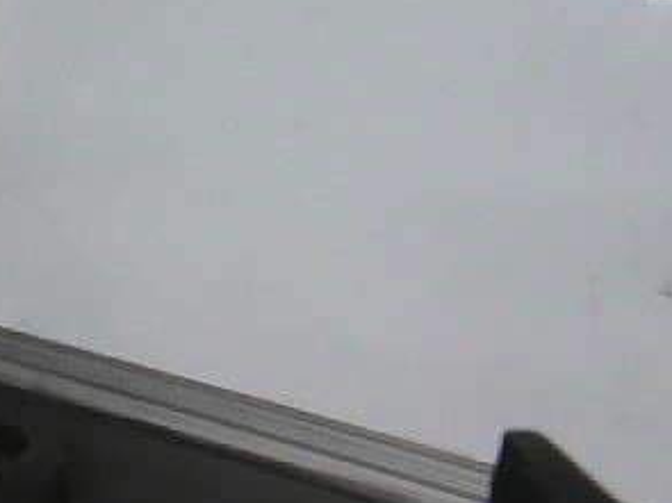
Please report the distance between the lens and the point at x=322, y=201. I need it in metres. Round it. Tell me briefly.
The distance from the camera to the point at x=322, y=201 is 0.35m.

What is the Euclidean distance between the point at x=670, y=64 and the point at x=80, y=231? I need it in metres. Round it. Tell me briefly.
The Euclidean distance from the point at x=670, y=64 to the point at x=80, y=231 measures 0.20m.

distance camera the point at x=333, y=369
I need it in metres. Round it. Tell me briefly.
The point at x=333, y=369 sits 0.34m from the camera.

Give me the direct distance from the point at x=201, y=208 to the point at x=333, y=369. I need it in metres. Round it. Tell me briefly.
The vector from the point at x=201, y=208 to the point at x=333, y=369 has a length of 0.07m.

